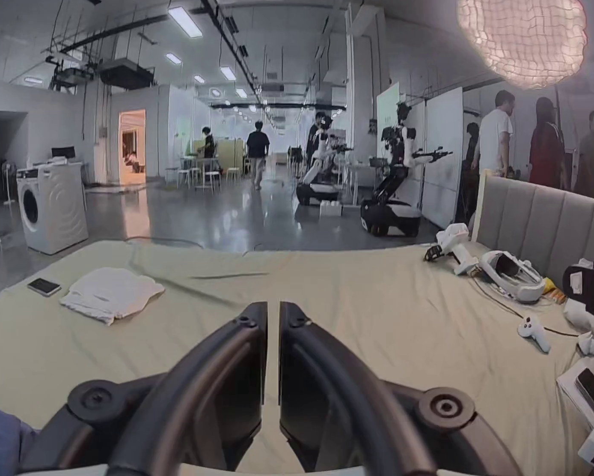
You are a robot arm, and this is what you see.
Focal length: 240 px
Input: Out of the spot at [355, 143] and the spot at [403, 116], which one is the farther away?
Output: spot at [355, 143]
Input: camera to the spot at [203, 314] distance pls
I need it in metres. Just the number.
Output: 0.56
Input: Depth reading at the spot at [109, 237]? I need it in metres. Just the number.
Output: 2.17
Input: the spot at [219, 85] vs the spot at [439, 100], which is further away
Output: spot at [219, 85]
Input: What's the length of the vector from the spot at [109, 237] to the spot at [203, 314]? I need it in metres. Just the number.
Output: 2.46
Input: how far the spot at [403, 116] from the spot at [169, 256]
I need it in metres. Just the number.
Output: 2.69
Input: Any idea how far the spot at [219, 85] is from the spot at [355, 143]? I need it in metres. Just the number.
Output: 4.39
